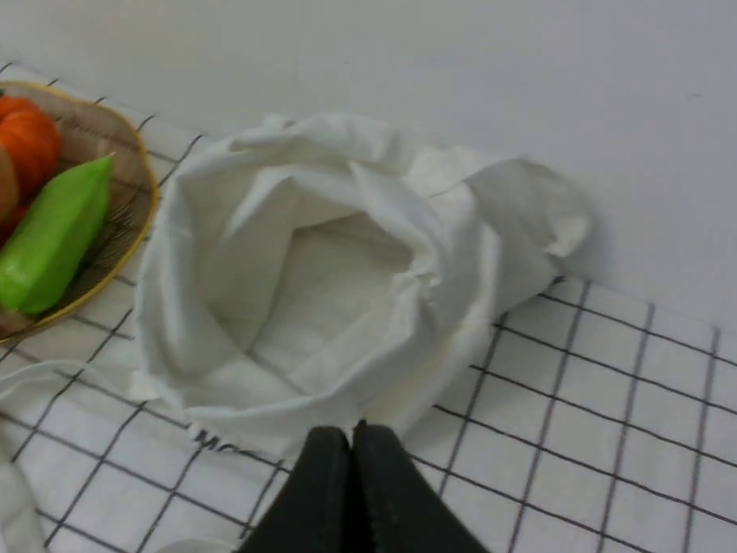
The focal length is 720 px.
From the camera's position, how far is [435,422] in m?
0.464

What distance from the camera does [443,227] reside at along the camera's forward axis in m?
0.437

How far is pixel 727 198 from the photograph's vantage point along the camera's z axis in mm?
431

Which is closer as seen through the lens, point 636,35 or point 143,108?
point 636,35

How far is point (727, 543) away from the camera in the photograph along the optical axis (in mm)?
447

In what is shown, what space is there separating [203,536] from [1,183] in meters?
0.254

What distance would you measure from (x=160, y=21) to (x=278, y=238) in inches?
6.85

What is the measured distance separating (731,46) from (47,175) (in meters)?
0.431

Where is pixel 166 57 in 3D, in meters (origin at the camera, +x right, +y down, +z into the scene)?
(-0.146, -0.159, 0.517)

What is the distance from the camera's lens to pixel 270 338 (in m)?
0.483

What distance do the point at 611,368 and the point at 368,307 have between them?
177 mm

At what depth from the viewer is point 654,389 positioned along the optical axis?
1.683 feet

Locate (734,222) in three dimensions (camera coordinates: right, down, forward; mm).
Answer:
(212, -31, 441)

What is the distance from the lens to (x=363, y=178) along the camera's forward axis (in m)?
0.449

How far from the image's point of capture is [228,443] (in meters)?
0.424

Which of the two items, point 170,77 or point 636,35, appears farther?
point 170,77

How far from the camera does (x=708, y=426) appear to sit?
50.0 cm

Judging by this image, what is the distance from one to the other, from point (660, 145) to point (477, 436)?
20.2 cm

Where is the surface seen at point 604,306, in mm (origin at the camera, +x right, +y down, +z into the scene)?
(167, 21, 529)

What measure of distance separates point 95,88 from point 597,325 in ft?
1.426
